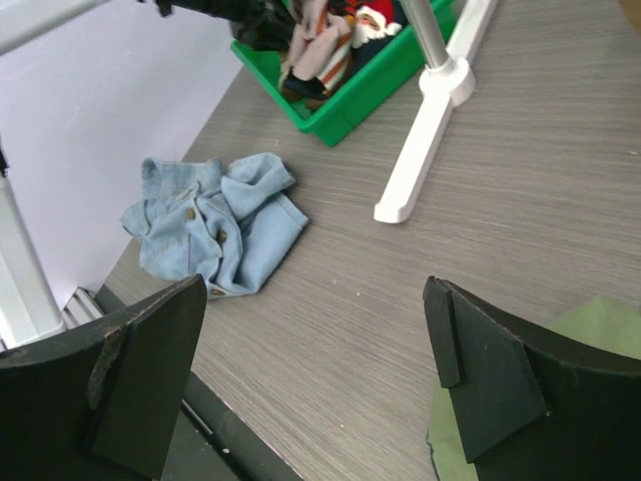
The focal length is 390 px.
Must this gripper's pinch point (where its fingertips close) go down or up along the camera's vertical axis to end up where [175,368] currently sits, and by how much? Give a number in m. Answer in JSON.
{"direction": "down", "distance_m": 0.022}

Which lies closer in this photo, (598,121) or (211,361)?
(598,121)

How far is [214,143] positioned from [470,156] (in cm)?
47.3

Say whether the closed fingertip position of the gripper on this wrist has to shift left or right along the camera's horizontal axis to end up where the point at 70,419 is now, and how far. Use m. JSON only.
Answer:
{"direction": "left", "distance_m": 0.043}

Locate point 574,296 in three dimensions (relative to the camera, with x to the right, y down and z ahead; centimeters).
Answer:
(19.2, 4.3, 29.6)

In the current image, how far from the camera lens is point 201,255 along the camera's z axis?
20.52 inches

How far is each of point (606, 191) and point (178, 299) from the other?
342mm

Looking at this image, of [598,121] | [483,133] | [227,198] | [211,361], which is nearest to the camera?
[598,121]

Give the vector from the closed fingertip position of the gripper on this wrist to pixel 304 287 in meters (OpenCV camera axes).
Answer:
(-0.017, 0.035, 0.295)

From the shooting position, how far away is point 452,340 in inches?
4.85

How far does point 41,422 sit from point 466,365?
0.328 ft

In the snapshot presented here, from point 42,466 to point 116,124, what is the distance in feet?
2.549

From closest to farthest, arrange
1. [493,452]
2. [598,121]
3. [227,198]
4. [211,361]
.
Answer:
1. [493,452]
2. [598,121]
3. [211,361]
4. [227,198]

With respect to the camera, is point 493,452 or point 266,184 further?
point 266,184

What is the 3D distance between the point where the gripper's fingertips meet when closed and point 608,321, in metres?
0.184

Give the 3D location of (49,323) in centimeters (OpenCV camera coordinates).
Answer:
(-29.8, 9.1, 42.4)

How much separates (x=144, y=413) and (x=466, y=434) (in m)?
0.088

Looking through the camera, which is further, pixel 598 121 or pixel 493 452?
pixel 598 121

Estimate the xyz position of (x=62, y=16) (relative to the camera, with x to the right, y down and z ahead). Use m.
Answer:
(-0.253, -0.218, 0.379)

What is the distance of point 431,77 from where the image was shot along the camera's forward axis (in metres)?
0.432

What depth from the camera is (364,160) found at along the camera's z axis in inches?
19.01

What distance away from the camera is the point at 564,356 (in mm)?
73

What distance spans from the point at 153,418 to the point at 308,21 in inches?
20.69

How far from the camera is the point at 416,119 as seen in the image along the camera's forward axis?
435 mm

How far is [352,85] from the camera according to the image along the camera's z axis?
0.464m

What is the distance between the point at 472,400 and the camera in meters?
0.107

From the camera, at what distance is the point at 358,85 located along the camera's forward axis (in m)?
0.466
